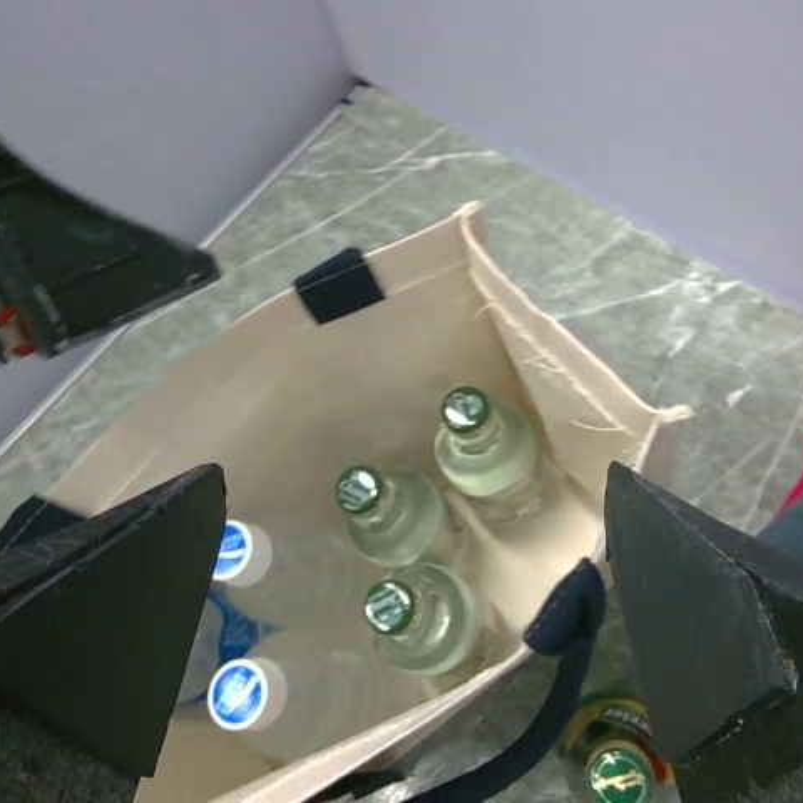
[request] In this view, are the fingertips located to the left of the bag at (x=327, y=380)?
[reply] No
[request] Which horizontal side of the green Chang cap at (x=360, y=485) does the robot's hand occupy in the photo?
[reply] Right
